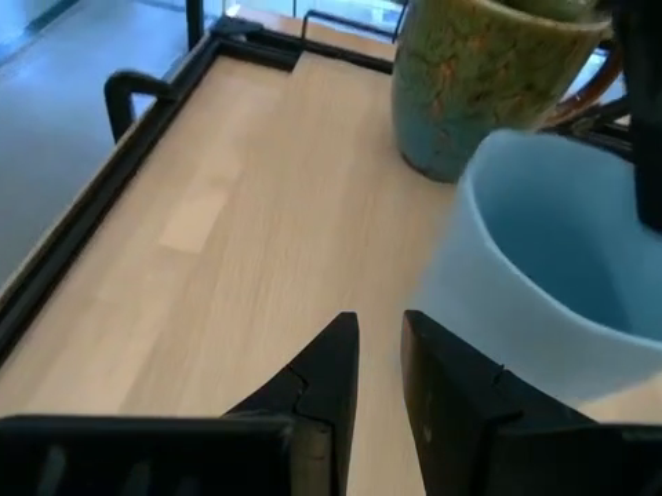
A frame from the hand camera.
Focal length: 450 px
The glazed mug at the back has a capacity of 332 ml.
Q1. What's the camera depth reading for the spot at (x=276, y=149) in centimetres? Tell me briefly.
A1. I'd estimate 28.6 centimeters.

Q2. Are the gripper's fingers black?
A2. Yes, the gripper's fingers are black.

Q3. What depth would a depth sensor at the camera report for the spot at (x=498, y=290) in centimetres? Tell me briefly.
A3. 12.6 centimeters or so.

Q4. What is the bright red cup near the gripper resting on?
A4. The cup is light blue, not red; it's on a wooden surface.

Q5. Which would the camera see as farther away: the spot at (x=457, y=149) or the sky-blue mug located at (x=570, y=277)? Tell me briefly.
A5. The farther one is the spot at (x=457, y=149).

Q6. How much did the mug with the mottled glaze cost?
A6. Can't tell from the photo.

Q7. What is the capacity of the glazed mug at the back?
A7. 332 ml

